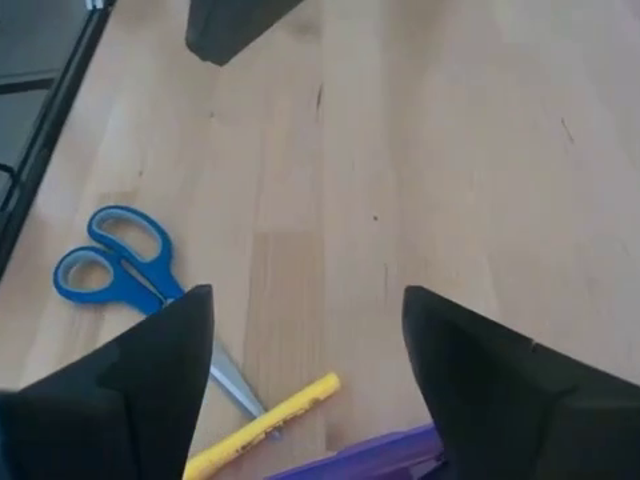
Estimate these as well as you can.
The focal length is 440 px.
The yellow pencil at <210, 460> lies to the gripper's left.
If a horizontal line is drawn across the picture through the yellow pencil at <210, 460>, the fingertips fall above it.
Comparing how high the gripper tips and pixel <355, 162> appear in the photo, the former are lower.
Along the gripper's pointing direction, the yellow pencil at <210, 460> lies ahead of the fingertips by 6.1 centimeters.
